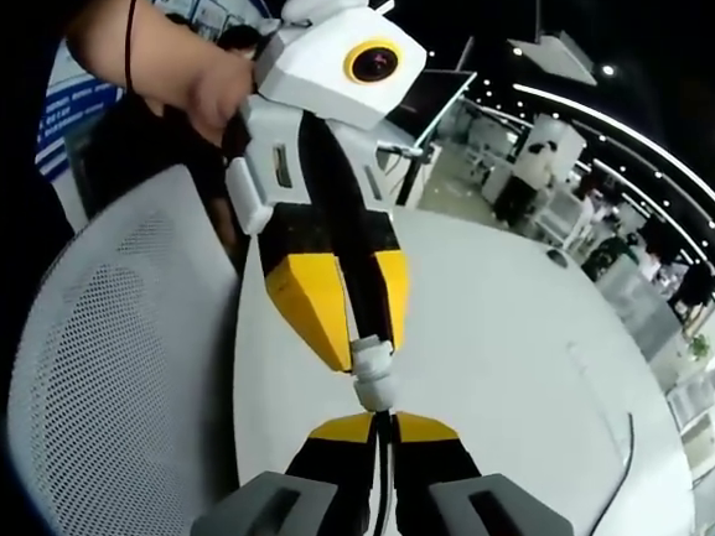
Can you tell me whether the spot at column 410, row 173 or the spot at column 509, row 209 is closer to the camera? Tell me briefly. Pretty sure it's the spot at column 410, row 173.
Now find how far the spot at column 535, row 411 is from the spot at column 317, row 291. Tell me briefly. Around 14.6 inches.
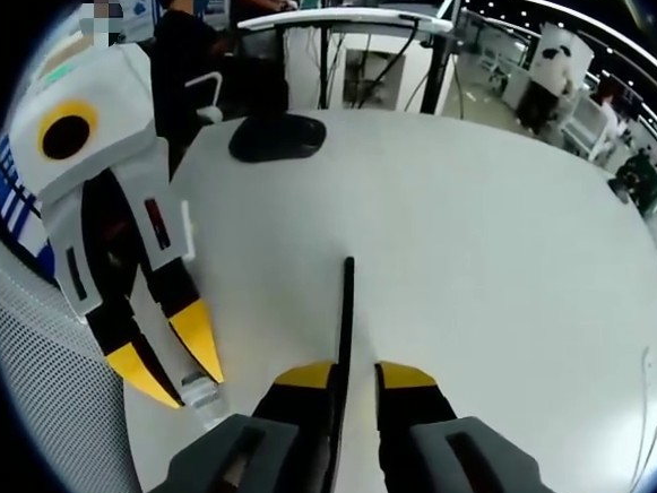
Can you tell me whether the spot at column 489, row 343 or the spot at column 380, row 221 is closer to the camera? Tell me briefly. Pretty sure it's the spot at column 489, row 343.
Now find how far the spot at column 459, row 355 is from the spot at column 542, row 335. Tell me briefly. Around 3.4 inches.
